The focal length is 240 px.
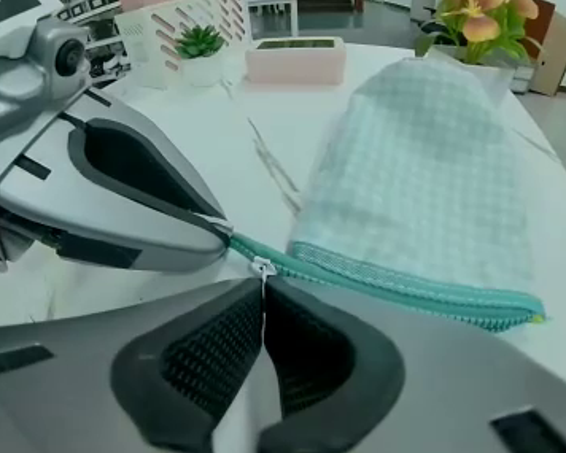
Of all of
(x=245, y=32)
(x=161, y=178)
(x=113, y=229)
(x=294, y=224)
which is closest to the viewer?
(x=113, y=229)

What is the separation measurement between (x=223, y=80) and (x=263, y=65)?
72mm

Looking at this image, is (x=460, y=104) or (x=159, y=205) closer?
(x=159, y=205)

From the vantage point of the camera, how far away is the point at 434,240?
0.377 feet

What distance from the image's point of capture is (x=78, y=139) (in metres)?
0.077

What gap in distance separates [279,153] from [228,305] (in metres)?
0.138

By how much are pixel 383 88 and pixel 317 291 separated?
150 millimetres

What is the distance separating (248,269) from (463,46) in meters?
0.245

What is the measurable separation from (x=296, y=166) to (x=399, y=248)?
10.1 cm

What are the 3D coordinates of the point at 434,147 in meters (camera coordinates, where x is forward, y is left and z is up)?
(0.140, -0.102, 0.047)

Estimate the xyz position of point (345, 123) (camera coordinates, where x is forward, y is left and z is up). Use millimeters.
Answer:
(162, -48, 74)

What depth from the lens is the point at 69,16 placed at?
1468 millimetres

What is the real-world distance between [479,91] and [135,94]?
1.438 feet

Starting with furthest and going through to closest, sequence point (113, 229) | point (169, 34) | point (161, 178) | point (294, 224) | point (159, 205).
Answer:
1. point (169, 34)
2. point (294, 224)
3. point (161, 178)
4. point (159, 205)
5. point (113, 229)

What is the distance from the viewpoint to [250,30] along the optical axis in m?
0.394

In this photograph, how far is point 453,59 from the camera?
148 mm

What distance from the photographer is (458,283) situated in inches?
3.99

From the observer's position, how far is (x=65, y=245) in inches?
2.87

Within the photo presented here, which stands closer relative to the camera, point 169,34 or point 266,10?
point 169,34

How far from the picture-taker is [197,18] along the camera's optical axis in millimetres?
276

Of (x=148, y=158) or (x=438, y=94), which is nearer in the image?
(x=148, y=158)

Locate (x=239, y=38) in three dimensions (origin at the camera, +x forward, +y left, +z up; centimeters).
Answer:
(38.0, 8.7, 37.4)

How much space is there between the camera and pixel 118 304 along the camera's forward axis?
0.407 ft
